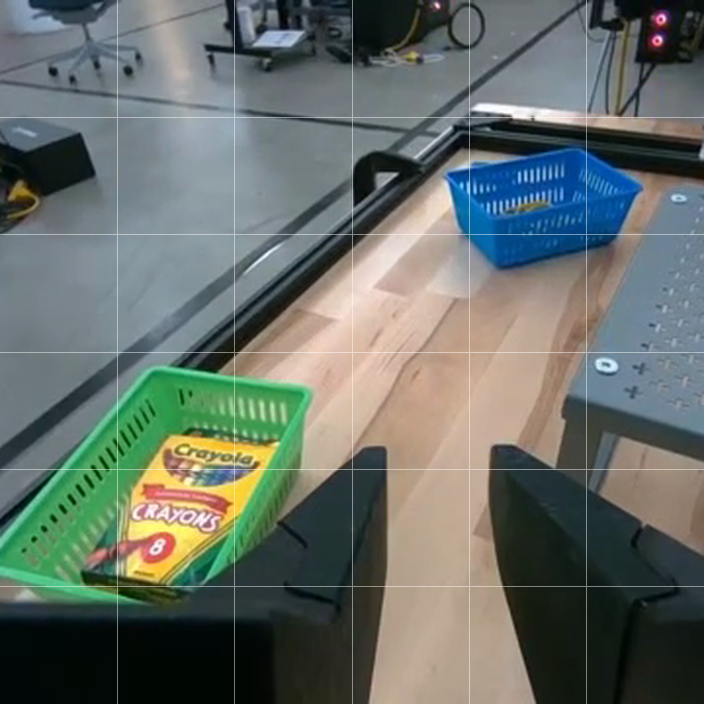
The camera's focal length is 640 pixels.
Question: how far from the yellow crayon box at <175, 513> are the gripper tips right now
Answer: 26.8 centimeters.

